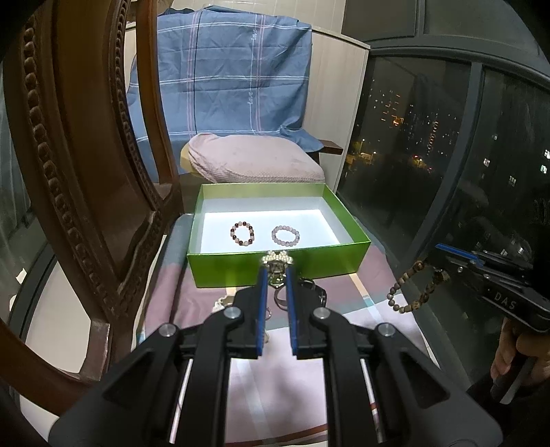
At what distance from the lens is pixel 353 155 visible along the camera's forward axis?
1274mm

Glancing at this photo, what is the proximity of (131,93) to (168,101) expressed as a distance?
0.202 m

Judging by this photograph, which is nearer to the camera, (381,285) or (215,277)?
(215,277)

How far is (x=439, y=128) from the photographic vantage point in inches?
24.32

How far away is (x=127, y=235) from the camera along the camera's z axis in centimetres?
19.7

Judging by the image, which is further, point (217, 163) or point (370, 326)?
point (217, 163)

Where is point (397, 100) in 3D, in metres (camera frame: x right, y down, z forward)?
(0.632, -0.605, 0.827)

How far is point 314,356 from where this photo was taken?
6.1 cm

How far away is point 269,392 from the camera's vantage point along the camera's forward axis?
0.179m

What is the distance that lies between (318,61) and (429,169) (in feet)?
2.634

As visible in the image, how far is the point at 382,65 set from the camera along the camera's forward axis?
0.852 m

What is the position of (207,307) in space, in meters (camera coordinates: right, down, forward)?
(-0.095, 0.125, 0.268)

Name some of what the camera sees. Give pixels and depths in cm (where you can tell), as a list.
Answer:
- pale bead bracelet (285, 235)
- gold ornament (275, 261): 12.7 cm
- dark red bead bracelet (242, 233)

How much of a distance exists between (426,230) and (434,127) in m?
0.443

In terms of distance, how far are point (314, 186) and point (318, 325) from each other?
41.5 cm

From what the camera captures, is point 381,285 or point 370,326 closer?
point 370,326

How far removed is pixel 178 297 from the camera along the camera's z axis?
0.270m

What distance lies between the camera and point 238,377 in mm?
191
